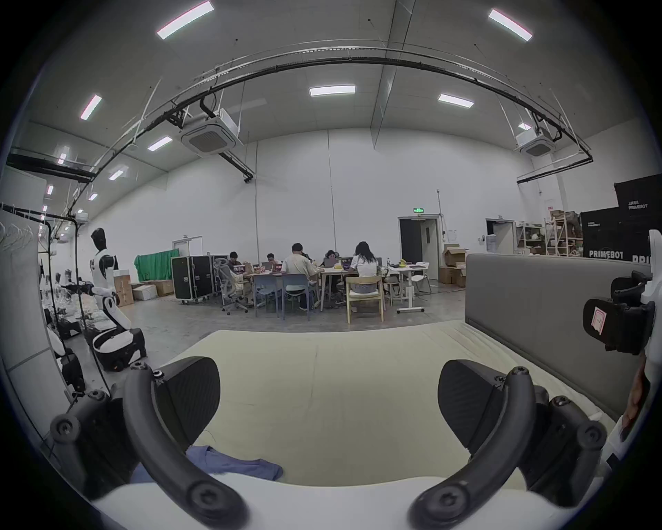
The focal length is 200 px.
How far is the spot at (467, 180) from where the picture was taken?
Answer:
about 5.72 metres
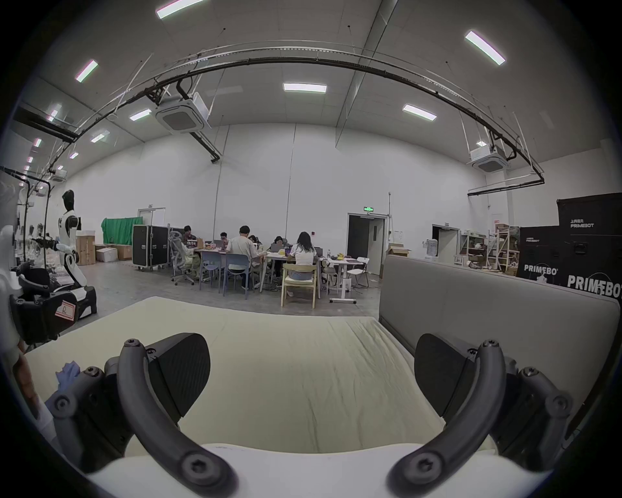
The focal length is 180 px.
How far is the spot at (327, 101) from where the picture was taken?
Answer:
about 4.58 metres
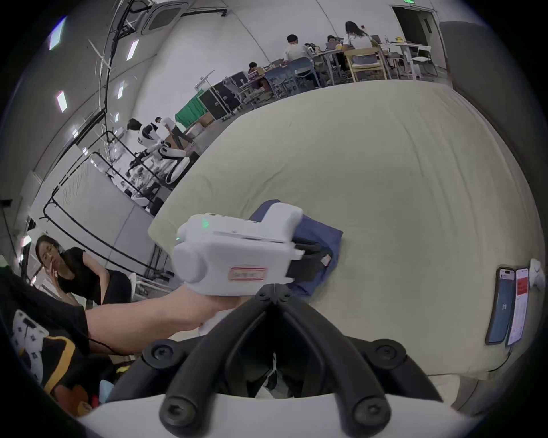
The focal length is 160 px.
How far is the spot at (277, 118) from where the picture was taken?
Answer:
about 0.90 metres
